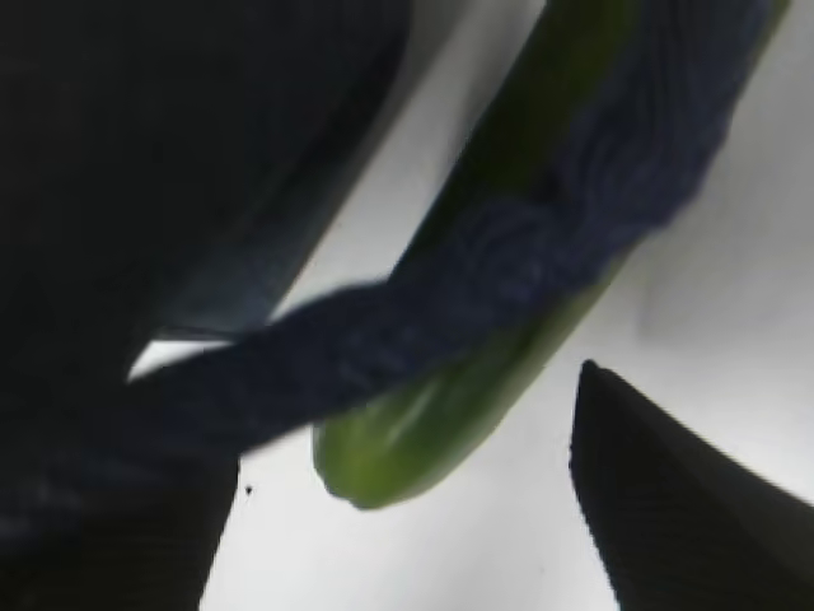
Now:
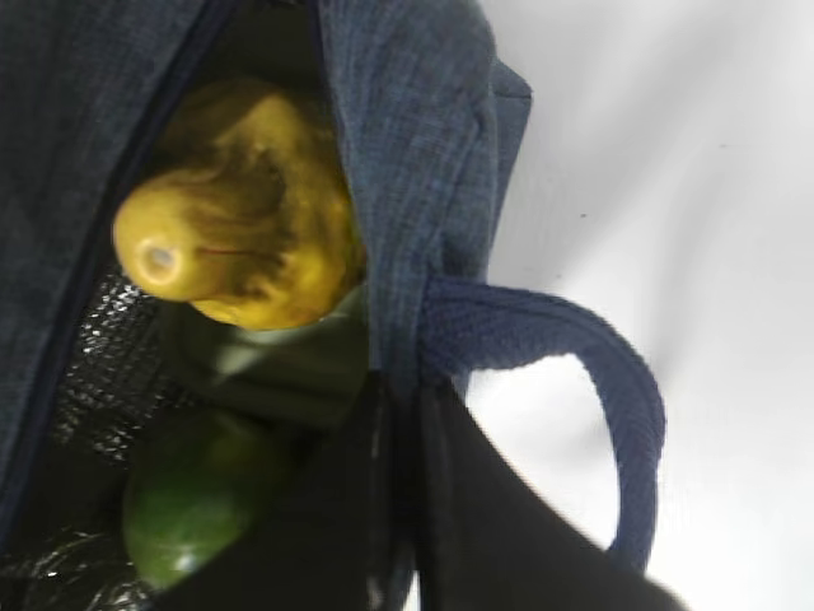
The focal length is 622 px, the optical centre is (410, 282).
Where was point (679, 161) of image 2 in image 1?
out of view
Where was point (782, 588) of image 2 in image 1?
out of view
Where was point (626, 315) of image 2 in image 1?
out of view
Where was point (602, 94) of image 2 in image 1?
out of view
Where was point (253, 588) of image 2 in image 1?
on the gripper
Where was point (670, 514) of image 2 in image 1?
out of view
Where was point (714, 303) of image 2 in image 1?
out of view
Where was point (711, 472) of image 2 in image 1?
out of view
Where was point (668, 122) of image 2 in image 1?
out of view
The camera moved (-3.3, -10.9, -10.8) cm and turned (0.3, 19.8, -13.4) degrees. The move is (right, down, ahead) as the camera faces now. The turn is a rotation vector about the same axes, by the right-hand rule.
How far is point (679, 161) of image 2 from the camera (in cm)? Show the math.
Same point in image 1: out of view, so can't triangulate
Estimated depth ≈ 25.8 cm
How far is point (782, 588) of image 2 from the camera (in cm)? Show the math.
Same point in image 1: out of view, so can't triangulate
Estimated depth ≈ 25.8 cm
